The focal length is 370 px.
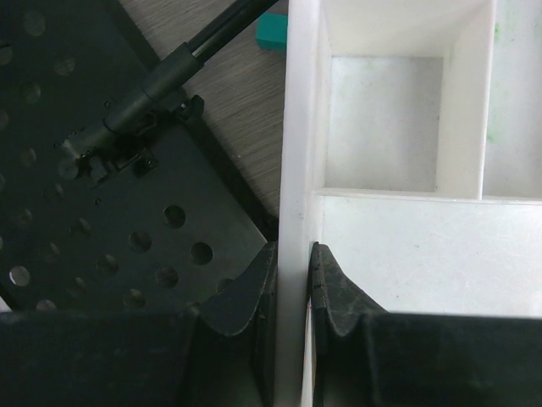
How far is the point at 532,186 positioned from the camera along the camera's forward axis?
193 mm

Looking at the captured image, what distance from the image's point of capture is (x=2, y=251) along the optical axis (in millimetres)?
383

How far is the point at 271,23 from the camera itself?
1.102ft

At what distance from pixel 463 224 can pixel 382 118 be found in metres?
0.077

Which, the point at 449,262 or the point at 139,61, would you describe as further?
the point at 139,61

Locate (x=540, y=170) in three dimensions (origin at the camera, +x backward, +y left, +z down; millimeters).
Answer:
(-193, -151, -18)

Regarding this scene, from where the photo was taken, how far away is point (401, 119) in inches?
8.16

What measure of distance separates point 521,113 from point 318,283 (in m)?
0.174

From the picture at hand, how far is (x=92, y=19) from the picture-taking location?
0.340 m

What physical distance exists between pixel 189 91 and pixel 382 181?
24.1 centimetres

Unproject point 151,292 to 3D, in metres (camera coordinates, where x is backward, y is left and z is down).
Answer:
(-0.369, 0.118, 0.087)

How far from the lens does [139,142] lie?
345 mm

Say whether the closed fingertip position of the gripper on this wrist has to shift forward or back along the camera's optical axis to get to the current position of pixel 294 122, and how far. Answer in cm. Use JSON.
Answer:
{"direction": "back", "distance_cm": 3.5}

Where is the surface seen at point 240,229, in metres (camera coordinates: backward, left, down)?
(-0.347, 0.028, 0.024)

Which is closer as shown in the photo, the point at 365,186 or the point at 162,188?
the point at 365,186

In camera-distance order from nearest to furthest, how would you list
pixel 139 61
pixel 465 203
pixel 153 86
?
pixel 465 203
pixel 153 86
pixel 139 61

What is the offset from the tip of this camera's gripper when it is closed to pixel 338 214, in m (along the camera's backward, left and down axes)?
(-0.027, -0.024, -0.013)

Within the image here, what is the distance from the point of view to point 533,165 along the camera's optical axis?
193 millimetres

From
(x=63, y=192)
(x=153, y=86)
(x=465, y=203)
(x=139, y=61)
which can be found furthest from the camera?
(x=63, y=192)

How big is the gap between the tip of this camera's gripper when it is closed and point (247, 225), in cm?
19.9

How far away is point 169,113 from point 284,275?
0.268 m

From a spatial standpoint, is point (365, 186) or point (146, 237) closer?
point (365, 186)

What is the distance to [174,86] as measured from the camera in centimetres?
28.6

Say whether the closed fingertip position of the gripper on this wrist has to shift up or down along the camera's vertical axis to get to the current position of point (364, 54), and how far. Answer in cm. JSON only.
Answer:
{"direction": "up", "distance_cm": 10.5}

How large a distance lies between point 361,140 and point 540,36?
110mm

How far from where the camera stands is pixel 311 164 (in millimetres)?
117

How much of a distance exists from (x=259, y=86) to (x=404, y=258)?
0.827ft
